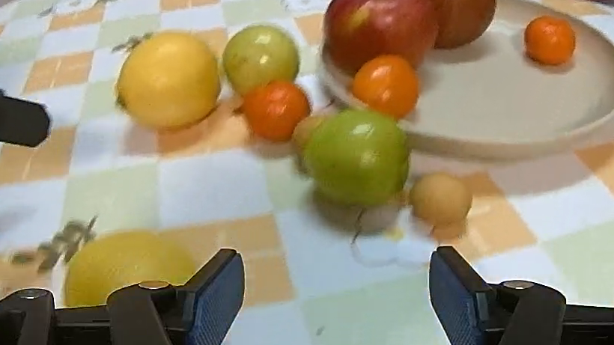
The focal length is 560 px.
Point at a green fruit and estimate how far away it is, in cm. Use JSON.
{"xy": [356, 157], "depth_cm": 24.0}
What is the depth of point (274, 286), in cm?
22.6
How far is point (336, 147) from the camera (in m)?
0.245
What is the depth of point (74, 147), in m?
0.313
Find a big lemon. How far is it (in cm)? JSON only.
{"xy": [168, 82], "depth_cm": 29.2}
